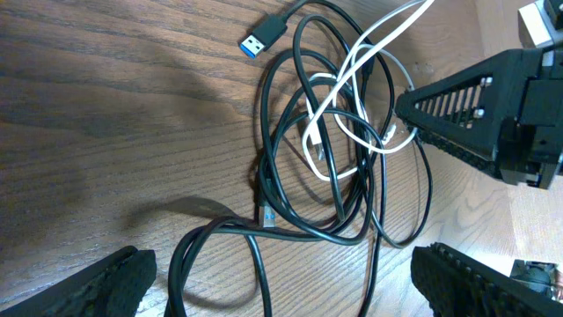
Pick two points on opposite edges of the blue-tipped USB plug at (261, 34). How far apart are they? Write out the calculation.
True size ≈ 1.5 cm
Edge pixels: (255, 28), (271, 44)
Apparent size = √((271 - 255)² + (44 - 28)²) = 23 px
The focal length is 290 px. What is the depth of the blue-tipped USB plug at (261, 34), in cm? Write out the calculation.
Distance from the camera = focal length · true size / apparent size = 290 · 1.5 / 23 = 18.9 cm
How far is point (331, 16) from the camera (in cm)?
26.4
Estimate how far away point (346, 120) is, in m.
0.260
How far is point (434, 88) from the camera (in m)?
0.200
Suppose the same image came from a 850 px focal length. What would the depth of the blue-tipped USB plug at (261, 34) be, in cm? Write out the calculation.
Distance from the camera = focal length · true size / apparent size = 850 · 1.5 / 23 = 55.4 cm
